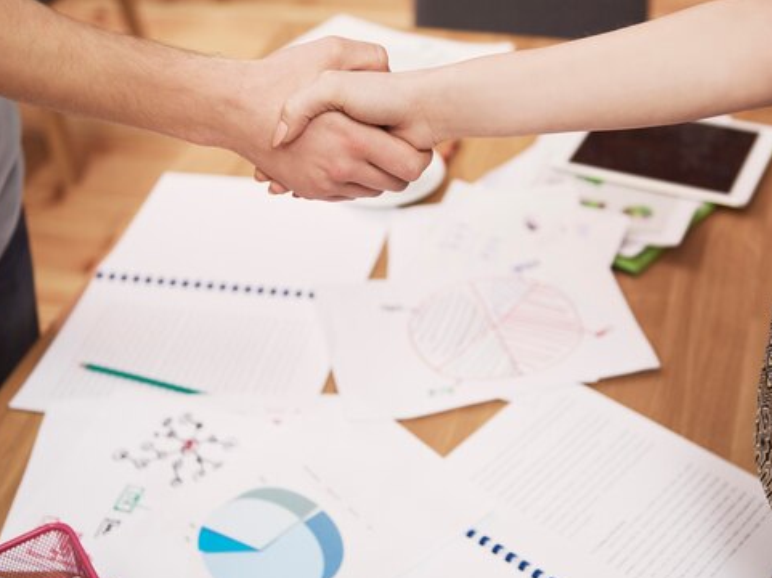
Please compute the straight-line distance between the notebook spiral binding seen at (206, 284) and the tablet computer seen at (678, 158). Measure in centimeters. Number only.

48

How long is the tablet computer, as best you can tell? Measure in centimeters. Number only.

21

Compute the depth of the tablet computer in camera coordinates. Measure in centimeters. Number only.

164

